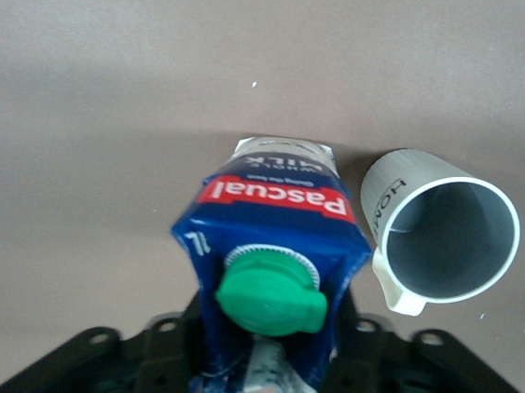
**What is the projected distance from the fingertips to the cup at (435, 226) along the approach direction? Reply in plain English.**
Only counting the approach direction, the cup at (435, 226) is forward of the fingertip plane by 12.7 centimeters.

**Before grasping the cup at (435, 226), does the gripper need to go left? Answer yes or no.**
No

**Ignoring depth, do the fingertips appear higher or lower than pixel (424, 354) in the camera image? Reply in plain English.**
The fingertips are higher in the camera image.

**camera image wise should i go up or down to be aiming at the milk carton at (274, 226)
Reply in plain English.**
Judging by the wrist camera, the tool tip reaches alignment with the milk carton at (274, 226) by moving up.

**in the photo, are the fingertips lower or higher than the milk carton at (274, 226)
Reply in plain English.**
The fingertips are lower in the photo.

